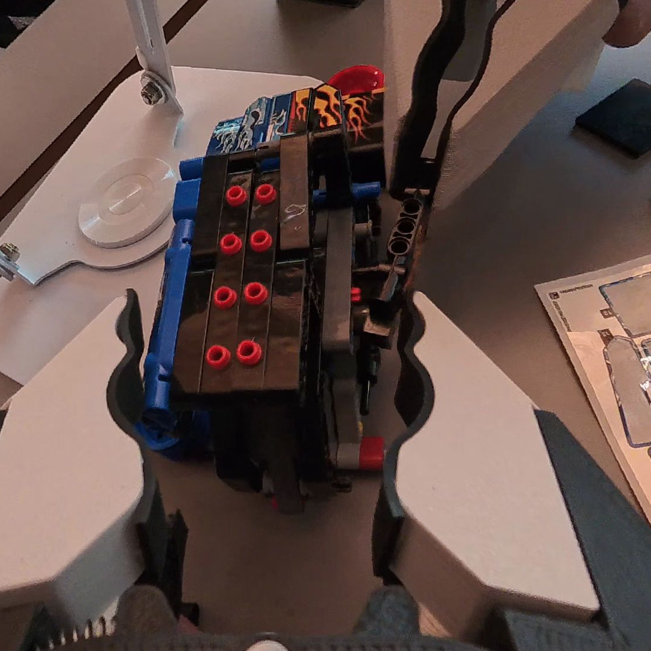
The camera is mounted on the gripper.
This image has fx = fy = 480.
Could you estimate how far the lego truck located at (256, 305) is from the camera?
A: 11.5 cm
B: 6.4 cm
A
What's the distance from my viewpoint to pixel (475, 581)?
A: 10.3 cm
B: 16.9 cm
C: 6.3 cm
C
Please identify which of pixel (604, 174) and pixel (610, 598) is nearest the camera.
A: pixel (610, 598)
B: pixel (604, 174)
A
